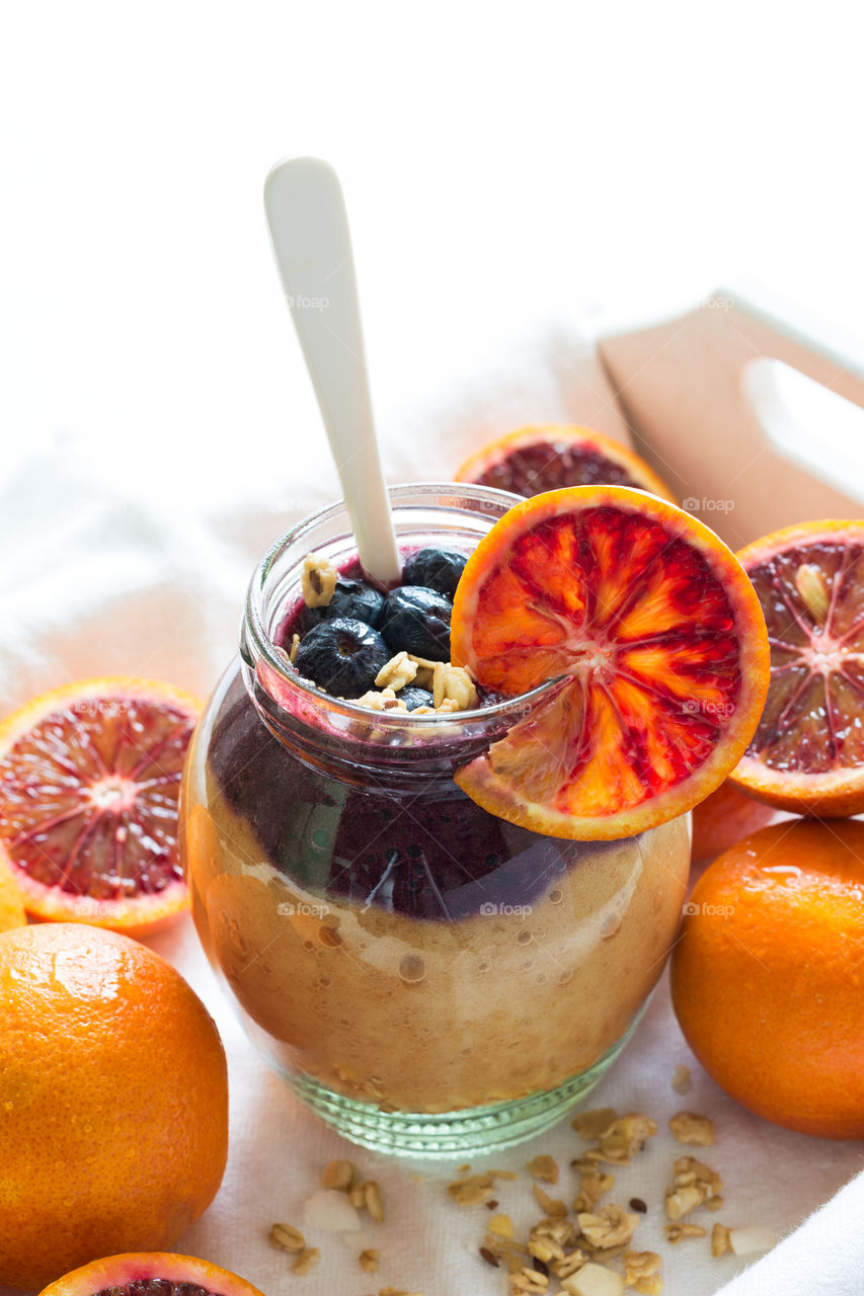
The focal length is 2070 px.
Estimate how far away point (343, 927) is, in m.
0.39
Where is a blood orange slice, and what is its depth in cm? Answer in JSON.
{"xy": [609, 660], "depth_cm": 39.0}
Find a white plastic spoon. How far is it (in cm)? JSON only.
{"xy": [331, 341], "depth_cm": 39.2}
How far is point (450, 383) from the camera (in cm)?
58.0
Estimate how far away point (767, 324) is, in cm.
53.5
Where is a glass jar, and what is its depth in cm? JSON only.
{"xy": [409, 889], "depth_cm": 38.5}
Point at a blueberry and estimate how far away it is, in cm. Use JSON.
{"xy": [341, 656], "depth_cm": 39.4}
